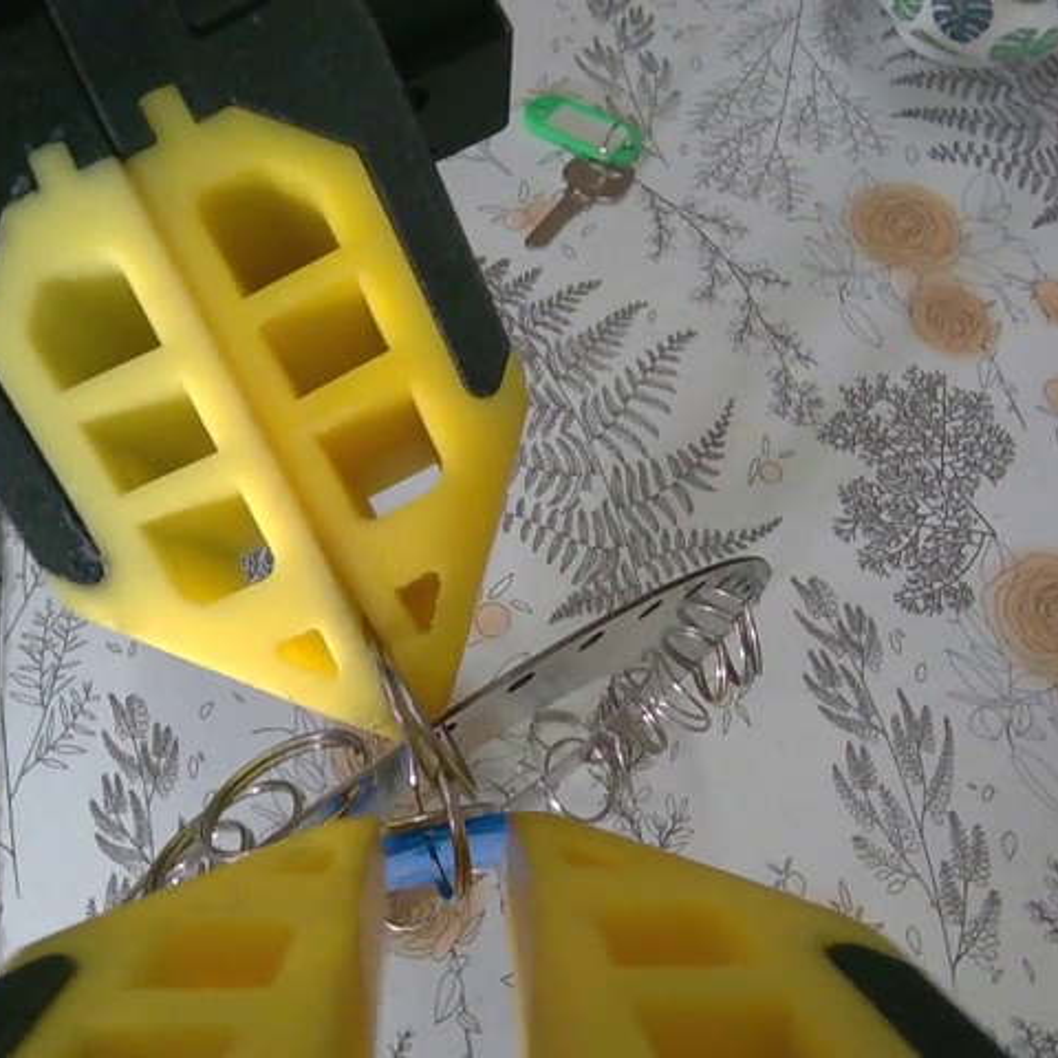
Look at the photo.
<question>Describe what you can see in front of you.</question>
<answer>Two pairs of yellow gripper fingers with black mounts meet around some metal rings, next to a metal strip with slots and coiled rings. Further back, a key with a green tag lies on a white surface printed with ferns, leafy sprigs and orange flowers. Part of a white object with a green leaf pattern shows in the top right corner.</answer>
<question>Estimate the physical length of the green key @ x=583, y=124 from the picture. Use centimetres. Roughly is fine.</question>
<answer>5cm.</answer>
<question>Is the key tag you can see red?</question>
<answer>No, it's green.</answer>
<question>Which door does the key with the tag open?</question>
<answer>I can't tell from the photo.</answer>
